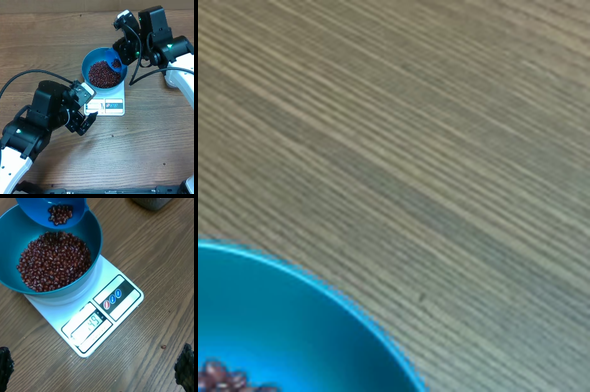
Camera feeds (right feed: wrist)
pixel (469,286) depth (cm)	33.8
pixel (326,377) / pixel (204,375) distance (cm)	4.2
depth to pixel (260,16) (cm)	39.1
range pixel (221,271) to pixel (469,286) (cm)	13.0
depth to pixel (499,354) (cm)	32.7
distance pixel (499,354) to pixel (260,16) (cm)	18.9
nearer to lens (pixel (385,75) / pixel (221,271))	pixel (221,271)
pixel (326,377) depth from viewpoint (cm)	25.8
